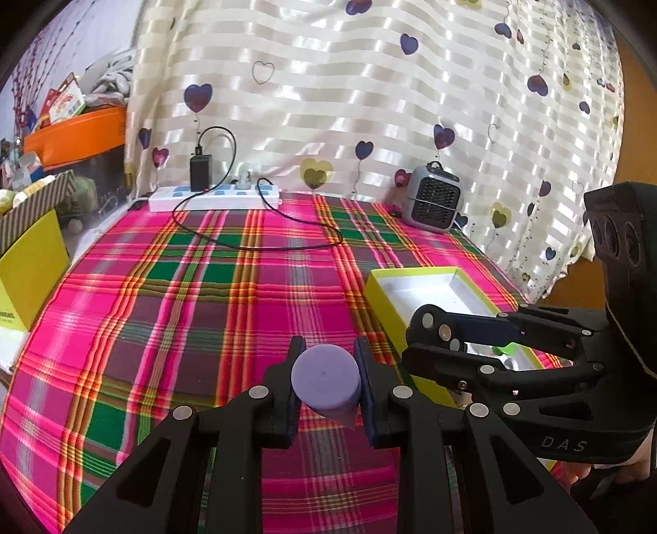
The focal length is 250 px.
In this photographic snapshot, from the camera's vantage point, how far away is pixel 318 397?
72 mm

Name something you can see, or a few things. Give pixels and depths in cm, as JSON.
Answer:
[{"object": "black adapter", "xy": [200, 166], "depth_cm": 38.0}, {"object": "lavender cylinder", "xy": [325, 380], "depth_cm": 7.5}, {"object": "desk", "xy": [205, 312], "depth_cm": 22.9}, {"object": "white power strip", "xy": [214, 197], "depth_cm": 40.2}, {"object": "open box", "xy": [415, 288], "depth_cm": 32.0}, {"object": "small grey fan heater", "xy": [433, 199], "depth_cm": 46.1}]

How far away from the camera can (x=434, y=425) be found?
60 millimetres

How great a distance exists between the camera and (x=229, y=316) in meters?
0.232

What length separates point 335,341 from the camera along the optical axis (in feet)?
0.768

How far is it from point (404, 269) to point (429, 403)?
0.237m

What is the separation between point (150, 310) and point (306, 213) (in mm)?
321

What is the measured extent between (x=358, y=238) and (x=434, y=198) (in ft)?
0.635

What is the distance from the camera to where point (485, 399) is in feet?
0.262

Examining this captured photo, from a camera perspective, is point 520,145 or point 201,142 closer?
point 201,142

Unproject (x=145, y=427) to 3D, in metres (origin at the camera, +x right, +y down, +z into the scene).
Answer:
(-0.135, 0.109, 0.126)

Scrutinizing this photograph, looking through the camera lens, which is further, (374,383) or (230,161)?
(230,161)

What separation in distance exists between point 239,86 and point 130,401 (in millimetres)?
520

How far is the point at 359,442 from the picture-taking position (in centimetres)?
15.8

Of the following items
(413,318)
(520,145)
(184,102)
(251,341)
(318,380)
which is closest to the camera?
(318,380)

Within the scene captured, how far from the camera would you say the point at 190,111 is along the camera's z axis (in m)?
0.371

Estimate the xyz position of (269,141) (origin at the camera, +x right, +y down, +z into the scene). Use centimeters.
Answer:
(-11.7, -27.7, 44.6)

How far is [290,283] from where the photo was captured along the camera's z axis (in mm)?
289
